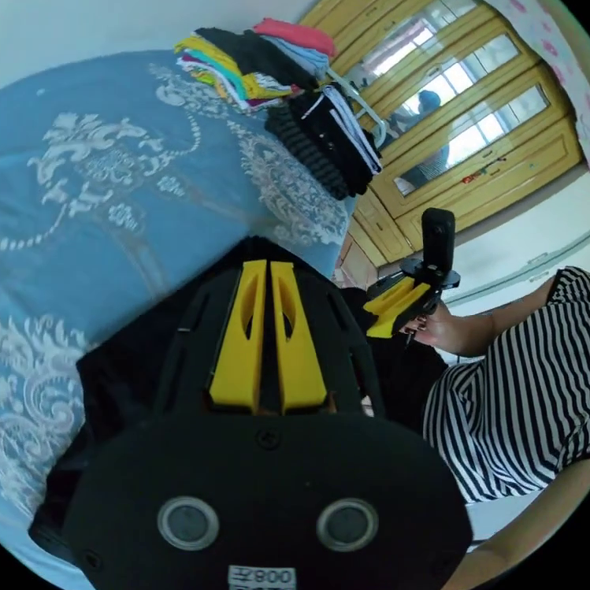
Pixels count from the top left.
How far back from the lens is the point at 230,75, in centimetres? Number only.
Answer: 47
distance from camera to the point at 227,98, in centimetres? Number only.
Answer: 55
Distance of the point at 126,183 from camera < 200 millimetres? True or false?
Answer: False.
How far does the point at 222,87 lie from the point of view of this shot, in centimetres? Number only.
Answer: 51
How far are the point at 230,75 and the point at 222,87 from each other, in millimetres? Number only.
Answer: 57
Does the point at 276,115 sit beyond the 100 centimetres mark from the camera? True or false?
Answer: False.
